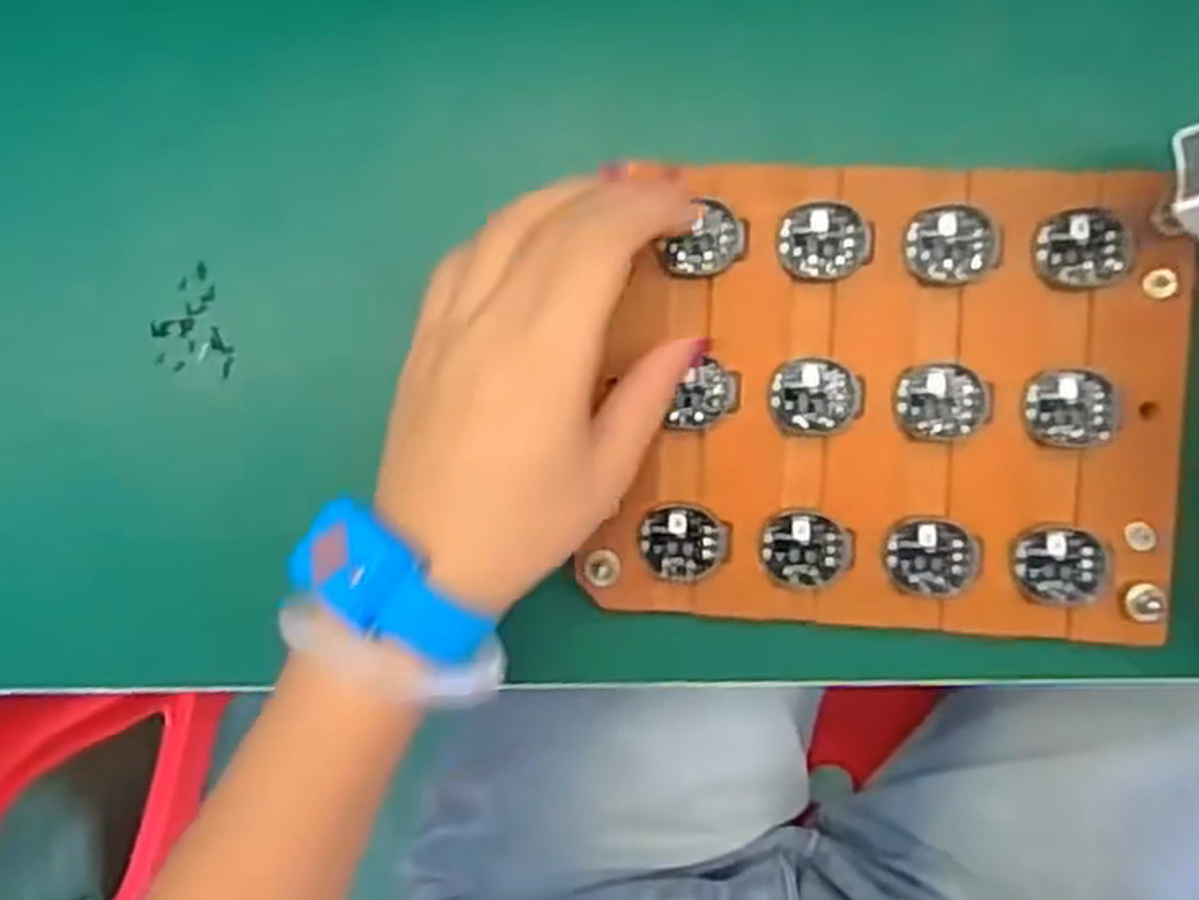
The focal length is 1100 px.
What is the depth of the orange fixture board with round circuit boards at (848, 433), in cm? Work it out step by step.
Edge pixels: (602, 371), (1188, 371)
Real size ≈ 19.0 cm
Size in the image = 1188 - 602 = 586 px
Distance = focal length * real size / size in the image = 1100 * 19.0 / 586 = 35.7 cm
